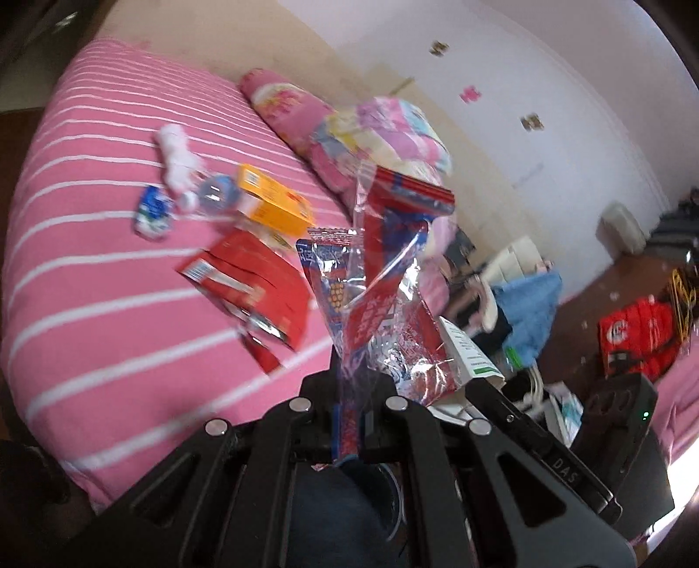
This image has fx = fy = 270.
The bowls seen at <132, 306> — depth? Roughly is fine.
I can't spot any bowls.
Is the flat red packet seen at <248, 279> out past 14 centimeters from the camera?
yes
